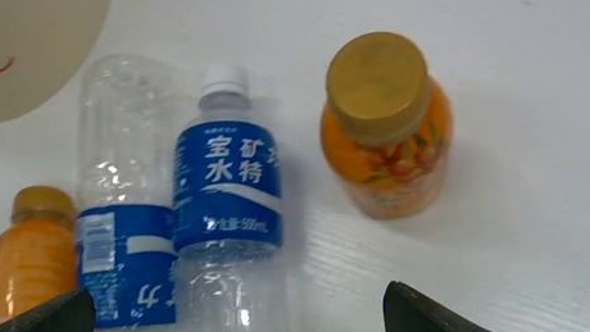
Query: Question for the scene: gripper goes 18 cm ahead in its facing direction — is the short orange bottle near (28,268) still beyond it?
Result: No.
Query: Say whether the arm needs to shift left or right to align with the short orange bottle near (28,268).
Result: Left.
